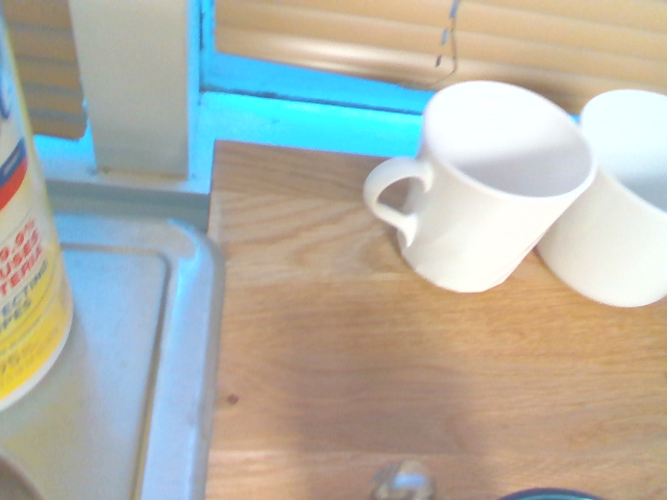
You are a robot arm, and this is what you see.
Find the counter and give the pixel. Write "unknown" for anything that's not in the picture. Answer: [345, 353]
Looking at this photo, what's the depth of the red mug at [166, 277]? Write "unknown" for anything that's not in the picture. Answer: unknown
